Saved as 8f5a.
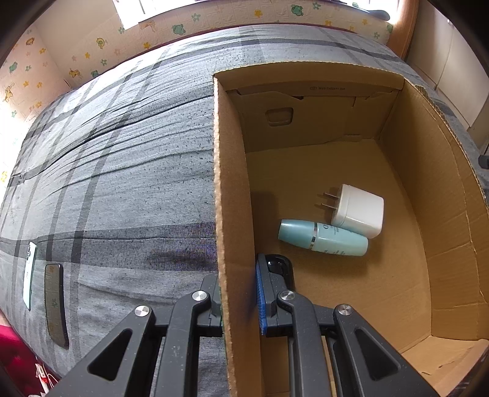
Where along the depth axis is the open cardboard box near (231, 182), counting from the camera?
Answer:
10.3 centimeters
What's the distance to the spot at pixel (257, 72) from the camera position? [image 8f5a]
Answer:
13.2 centimeters
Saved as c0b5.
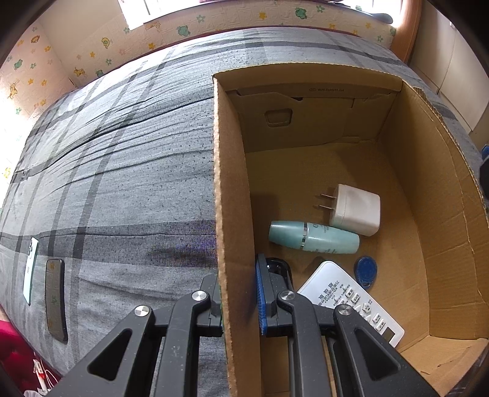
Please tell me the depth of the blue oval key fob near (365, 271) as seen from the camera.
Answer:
15.0 centimeters
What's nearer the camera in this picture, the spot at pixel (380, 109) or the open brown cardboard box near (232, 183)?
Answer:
The open brown cardboard box near (232, 183)
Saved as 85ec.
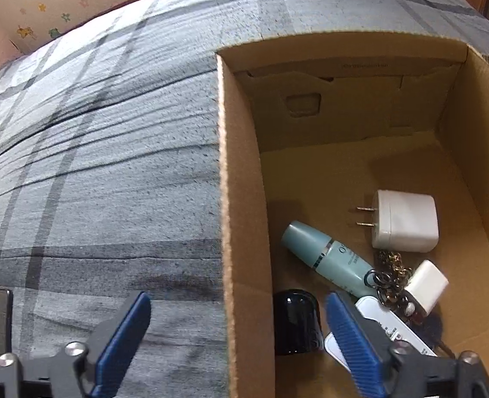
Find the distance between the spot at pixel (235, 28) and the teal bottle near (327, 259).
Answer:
41.9 centimeters
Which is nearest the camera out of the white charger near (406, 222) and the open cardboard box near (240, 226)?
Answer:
The open cardboard box
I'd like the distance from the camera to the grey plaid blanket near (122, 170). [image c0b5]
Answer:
26.7 centimeters
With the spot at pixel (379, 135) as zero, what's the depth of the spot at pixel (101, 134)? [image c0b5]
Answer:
13.9 centimeters
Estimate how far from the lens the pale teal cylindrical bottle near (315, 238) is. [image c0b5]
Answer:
15.6 centimeters
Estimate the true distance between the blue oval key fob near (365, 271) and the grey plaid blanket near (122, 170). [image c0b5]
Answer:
36.7 centimeters
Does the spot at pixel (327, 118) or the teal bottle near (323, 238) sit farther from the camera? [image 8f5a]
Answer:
The spot at pixel (327, 118)
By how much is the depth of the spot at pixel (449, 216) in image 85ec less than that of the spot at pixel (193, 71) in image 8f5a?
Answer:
18.5 centimeters
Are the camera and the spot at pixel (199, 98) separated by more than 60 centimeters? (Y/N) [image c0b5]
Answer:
N
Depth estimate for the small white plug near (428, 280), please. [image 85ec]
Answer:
14.1 centimeters
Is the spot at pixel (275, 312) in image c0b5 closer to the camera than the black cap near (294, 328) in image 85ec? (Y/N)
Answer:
Y
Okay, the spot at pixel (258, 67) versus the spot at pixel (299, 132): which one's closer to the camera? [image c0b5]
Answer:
The spot at pixel (258, 67)
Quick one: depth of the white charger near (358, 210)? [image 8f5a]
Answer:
15.1 centimeters
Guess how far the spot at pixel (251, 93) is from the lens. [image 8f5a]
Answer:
15.2 centimeters
